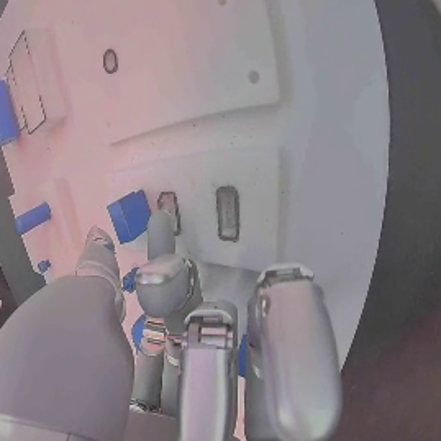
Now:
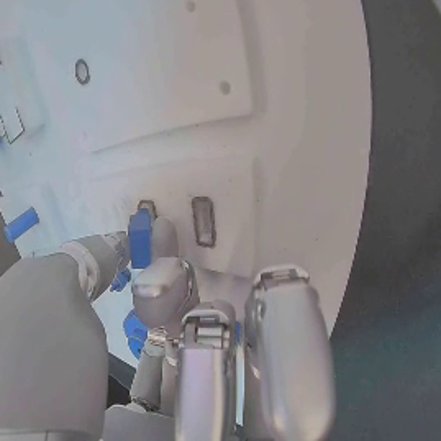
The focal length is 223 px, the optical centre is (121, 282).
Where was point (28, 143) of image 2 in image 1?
[47, 136]
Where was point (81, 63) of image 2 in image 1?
[110, 53]
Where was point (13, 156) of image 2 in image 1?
[30, 150]
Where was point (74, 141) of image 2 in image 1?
[96, 132]
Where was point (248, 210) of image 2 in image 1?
[273, 201]
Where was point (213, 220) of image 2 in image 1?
[238, 212]
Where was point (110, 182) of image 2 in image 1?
[131, 174]
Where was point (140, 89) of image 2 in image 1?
[169, 77]
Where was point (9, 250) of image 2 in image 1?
[16, 248]
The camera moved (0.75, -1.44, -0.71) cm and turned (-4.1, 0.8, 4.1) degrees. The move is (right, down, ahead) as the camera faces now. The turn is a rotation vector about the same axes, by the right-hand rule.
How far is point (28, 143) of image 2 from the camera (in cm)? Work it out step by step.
Same point in image 1: (47, 136)
Lens distortion: too large to triangulate
Depth by eye ≈ 19.3 cm
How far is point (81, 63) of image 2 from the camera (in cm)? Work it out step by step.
Same point in image 1: (110, 53)
Lens distortion: too large to triangulate
Depth by eye ≈ 10.6 cm
